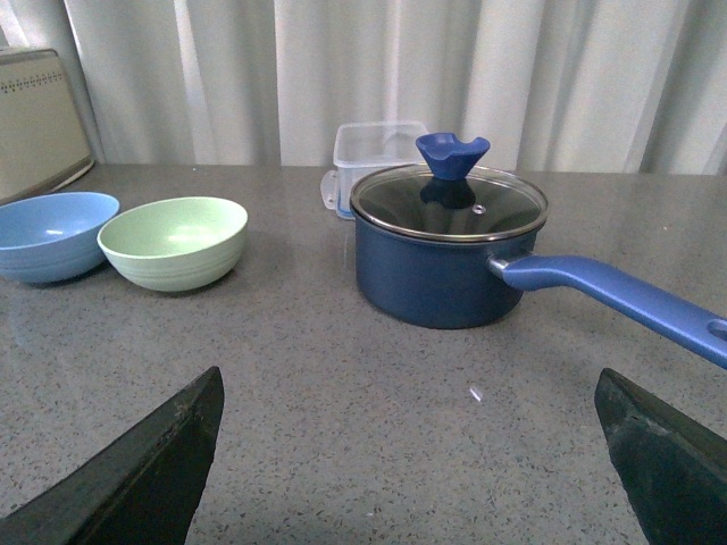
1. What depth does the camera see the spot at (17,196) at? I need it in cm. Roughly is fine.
around 61 centimeters
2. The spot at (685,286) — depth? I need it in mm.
around 449 millimeters
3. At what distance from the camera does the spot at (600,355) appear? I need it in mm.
around 357 millimeters
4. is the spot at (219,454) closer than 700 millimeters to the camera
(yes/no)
yes
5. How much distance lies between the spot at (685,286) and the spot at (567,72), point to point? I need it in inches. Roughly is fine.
around 16 inches
